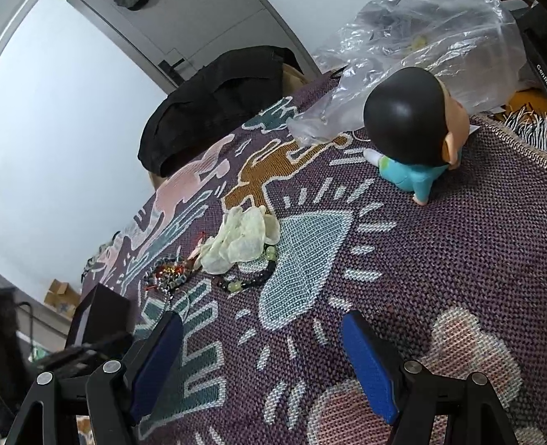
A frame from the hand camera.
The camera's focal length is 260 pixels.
estimated depth of pixel [126, 380] ... 6.0 cm
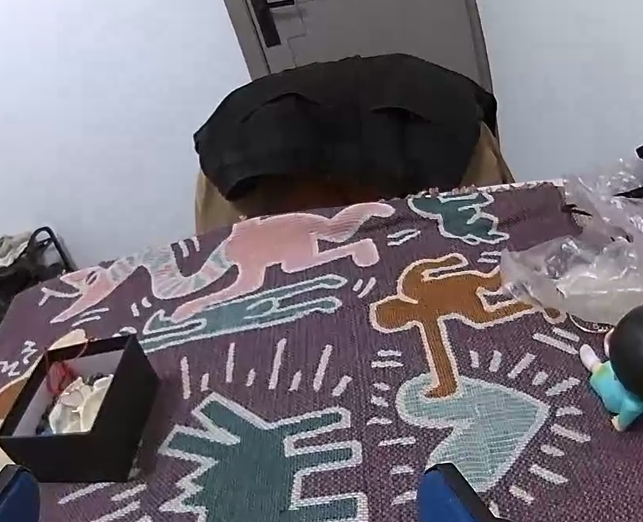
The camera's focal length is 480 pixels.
estimated depth of pixel [496, 45] ... 152.5 cm
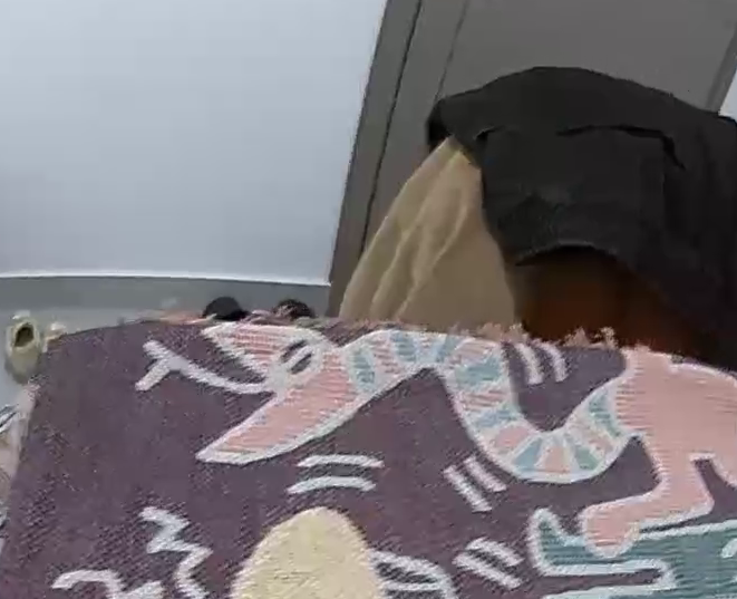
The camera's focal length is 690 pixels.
estimated depth of pixel [610, 463] ... 38.0 cm
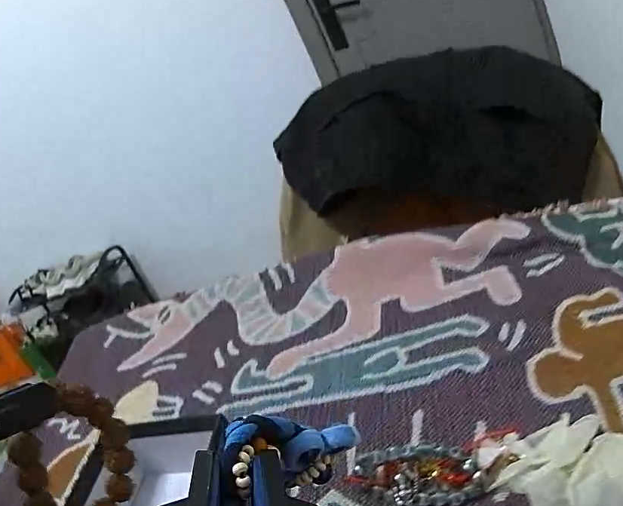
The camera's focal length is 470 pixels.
estimated depth of pixel [218, 145] ... 169.4 cm
